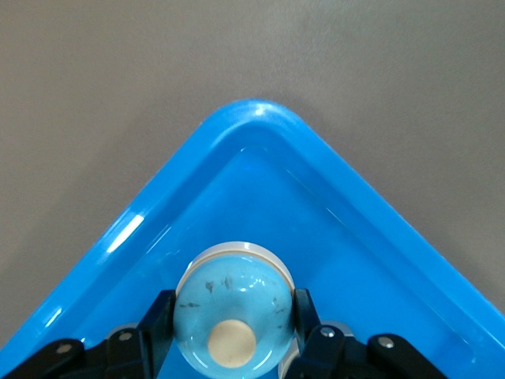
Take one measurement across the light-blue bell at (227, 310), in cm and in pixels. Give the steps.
True span ≈ 5.2 cm
Edges: (173, 310), (293, 310)
Span in pixels = 293 − 173 = 120 px
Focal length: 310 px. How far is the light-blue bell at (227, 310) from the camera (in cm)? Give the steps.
Distance = focal length × true span ÷ span in pixels = 310 × 5.2 ÷ 120 = 13.4 cm
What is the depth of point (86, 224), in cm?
20.7
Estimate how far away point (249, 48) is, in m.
0.194
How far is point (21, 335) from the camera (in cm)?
17.5
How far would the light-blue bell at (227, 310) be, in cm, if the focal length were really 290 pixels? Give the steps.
Distance = focal length × true span ÷ span in pixels = 290 × 5.2 ÷ 120 = 12.6 cm
